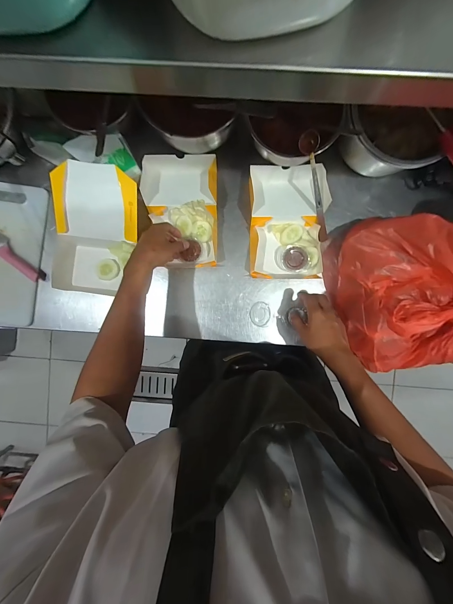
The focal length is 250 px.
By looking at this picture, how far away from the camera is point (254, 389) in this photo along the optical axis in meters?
0.332

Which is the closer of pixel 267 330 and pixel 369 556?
pixel 369 556

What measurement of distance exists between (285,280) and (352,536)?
0.469 metres

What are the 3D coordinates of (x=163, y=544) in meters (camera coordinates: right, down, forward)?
(-0.041, 0.158, 0.163)

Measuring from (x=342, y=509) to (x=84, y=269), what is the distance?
646 mm

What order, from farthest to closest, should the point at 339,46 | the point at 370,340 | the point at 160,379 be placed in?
the point at 160,379
the point at 370,340
the point at 339,46

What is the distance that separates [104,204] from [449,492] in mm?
784

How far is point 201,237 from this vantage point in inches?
22.45

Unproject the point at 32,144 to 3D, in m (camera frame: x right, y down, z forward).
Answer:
(-0.438, -0.356, 0.557)

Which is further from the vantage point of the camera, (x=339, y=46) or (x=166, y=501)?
(x=339, y=46)

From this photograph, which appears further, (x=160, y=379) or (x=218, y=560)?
(x=160, y=379)

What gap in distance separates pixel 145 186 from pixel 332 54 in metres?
0.416

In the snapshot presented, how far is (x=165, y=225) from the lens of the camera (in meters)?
0.524

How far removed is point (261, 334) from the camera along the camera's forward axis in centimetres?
58.4

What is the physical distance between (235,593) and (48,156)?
0.798 meters

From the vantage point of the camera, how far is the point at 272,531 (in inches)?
6.88

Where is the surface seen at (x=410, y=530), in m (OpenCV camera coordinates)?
(0.121, 0.151, 0.164)

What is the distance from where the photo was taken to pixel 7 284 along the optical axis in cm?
64.9

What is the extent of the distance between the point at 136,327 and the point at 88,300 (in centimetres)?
25.5

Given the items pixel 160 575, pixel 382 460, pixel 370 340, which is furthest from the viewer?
pixel 370 340

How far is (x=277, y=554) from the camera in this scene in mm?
162

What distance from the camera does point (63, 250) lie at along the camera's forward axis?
0.561 m

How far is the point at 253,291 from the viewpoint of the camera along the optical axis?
586mm
